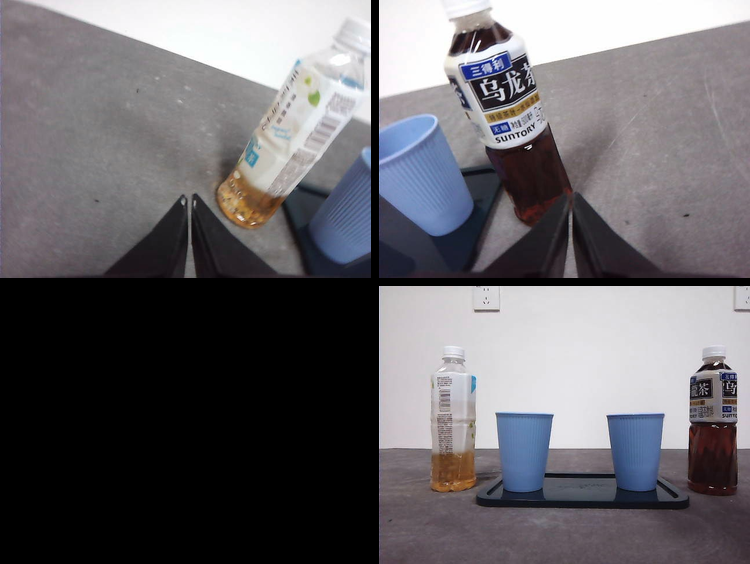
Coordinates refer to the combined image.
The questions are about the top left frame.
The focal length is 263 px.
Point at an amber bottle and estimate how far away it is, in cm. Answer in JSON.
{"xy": [289, 131], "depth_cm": 23.2}
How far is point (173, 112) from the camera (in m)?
0.446
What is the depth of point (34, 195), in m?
0.237
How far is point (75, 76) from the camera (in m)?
0.421
